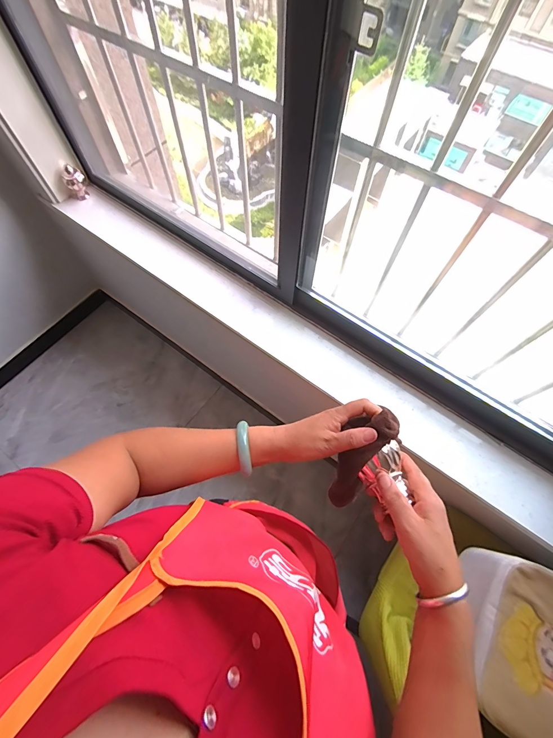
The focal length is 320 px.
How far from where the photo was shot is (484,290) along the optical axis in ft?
2.236

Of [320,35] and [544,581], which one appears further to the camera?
[544,581]

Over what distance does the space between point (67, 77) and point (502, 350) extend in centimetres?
143.5

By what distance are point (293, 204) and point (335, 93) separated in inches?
7.55

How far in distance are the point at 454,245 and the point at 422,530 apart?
565 millimetres

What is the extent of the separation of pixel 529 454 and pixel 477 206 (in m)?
0.593

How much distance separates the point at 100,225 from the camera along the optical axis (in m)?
1.099

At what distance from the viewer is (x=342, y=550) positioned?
1.239 metres

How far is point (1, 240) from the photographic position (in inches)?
47.25

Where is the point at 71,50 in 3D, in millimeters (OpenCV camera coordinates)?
(-593, -923, 928)

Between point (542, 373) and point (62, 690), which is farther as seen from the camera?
point (542, 373)

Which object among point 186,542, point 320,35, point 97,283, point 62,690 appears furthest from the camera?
point 97,283

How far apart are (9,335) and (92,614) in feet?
5.718

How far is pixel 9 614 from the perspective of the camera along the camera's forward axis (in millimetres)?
150

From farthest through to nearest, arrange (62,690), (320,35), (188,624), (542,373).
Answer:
(542,373) > (320,35) > (188,624) > (62,690)

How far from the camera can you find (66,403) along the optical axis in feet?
4.947

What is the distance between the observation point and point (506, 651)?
56.2cm

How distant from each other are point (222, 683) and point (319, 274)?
35.65 inches

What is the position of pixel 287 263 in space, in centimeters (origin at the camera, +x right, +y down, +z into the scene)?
(2.7, -26.1, 79.6)

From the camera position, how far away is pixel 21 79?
0.880 m

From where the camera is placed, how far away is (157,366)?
5.176ft

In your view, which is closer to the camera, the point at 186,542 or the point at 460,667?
the point at 186,542

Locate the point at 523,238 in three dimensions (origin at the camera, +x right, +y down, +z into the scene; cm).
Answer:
(43.5, -23.0, 56.2)
